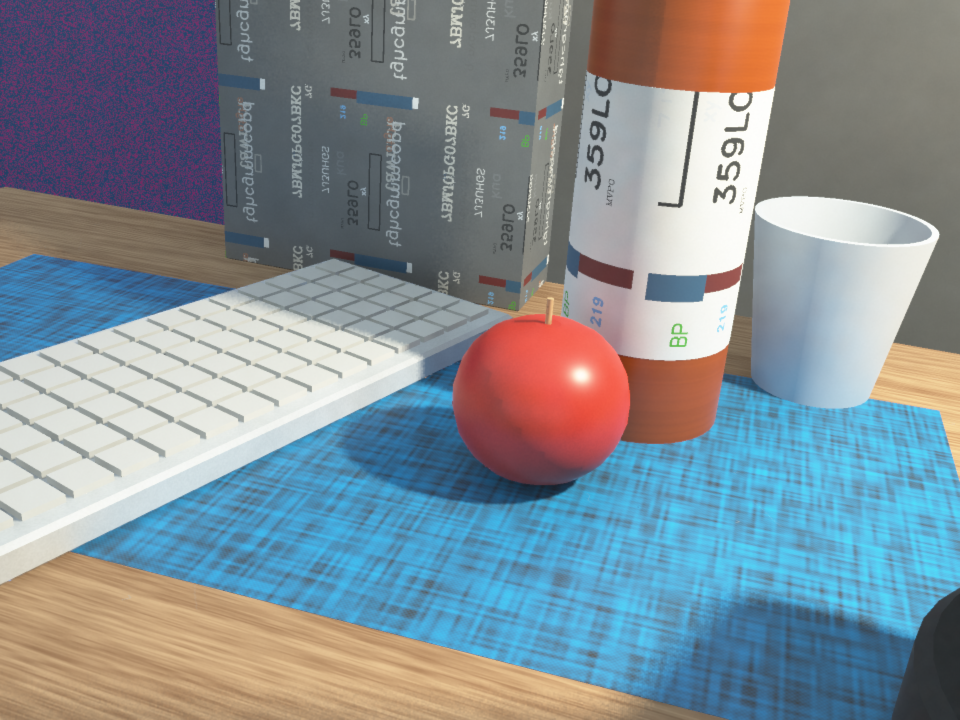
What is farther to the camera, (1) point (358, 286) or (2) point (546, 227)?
(2) point (546, 227)

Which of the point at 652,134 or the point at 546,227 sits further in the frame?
the point at 546,227

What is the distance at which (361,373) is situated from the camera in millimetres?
448

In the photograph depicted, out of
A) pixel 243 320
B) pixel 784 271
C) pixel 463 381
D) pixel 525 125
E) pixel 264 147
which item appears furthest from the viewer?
pixel 264 147

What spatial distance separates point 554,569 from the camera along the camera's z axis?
345 mm

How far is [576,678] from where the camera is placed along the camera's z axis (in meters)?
0.296

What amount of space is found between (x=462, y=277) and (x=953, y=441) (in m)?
0.269

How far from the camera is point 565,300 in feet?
1.447

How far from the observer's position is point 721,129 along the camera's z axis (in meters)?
0.380

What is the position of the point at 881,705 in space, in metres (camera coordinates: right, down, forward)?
(0.118, 0.102, 0.294)

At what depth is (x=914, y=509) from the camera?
0.397 metres

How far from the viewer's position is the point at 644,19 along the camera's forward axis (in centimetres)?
36.9

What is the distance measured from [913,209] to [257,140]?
560 millimetres

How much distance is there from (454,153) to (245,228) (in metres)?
0.148

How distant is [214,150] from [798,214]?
95.52 inches

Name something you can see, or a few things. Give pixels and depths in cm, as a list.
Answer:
- cup (830,295): 44.8 cm

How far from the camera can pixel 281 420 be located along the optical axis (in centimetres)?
40.4

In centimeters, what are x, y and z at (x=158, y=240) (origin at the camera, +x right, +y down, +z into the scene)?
(-20.9, -7.8, 64.7)
